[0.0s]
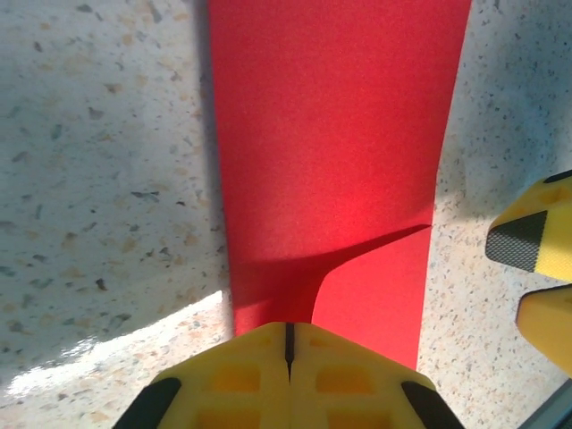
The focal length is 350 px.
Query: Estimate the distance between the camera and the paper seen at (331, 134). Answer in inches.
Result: 4.4 inches.
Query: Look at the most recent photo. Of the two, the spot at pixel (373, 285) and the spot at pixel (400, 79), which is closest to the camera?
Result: The spot at pixel (400, 79) sits closer.
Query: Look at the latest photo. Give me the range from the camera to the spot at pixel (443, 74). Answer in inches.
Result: Its depth is about 5.1 inches.
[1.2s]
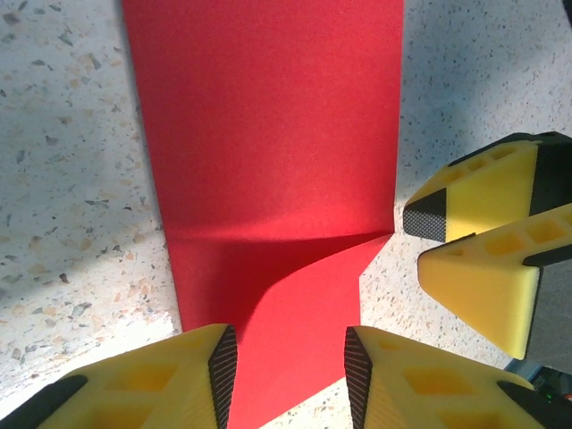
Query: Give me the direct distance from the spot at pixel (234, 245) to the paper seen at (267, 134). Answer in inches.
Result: 1.8 inches
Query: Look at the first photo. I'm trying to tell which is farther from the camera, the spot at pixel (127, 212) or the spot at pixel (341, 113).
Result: I'd go with the spot at pixel (341, 113).
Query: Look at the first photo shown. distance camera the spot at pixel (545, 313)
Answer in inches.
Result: 4.0 inches from the camera.
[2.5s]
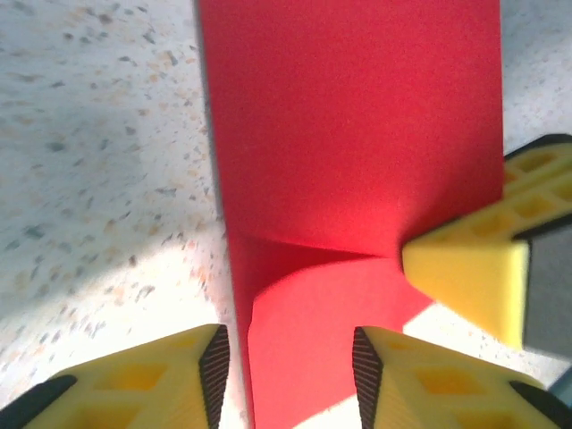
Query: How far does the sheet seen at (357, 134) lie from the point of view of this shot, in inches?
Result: Approximately 4.8 inches.
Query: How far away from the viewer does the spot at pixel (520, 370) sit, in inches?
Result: 10.5 inches from the camera.
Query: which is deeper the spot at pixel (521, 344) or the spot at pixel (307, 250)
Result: It's the spot at pixel (307, 250).
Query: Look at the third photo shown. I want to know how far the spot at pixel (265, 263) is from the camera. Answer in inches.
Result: Roughly 5.4 inches.
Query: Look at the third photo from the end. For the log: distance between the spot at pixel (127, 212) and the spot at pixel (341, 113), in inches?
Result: Roughly 2.8 inches in a straight line.
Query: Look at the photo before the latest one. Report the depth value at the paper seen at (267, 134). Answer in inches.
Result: 5.5 inches from the camera.
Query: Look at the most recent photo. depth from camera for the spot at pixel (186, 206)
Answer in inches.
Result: Around 4.9 inches.
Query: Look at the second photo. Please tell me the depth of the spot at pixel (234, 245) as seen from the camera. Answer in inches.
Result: Depth: 5.5 inches.
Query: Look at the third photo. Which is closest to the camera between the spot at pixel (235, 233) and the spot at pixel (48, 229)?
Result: The closer one is the spot at pixel (48, 229).
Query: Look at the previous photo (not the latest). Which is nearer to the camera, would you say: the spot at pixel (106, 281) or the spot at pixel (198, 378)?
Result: The spot at pixel (198, 378) is nearer.
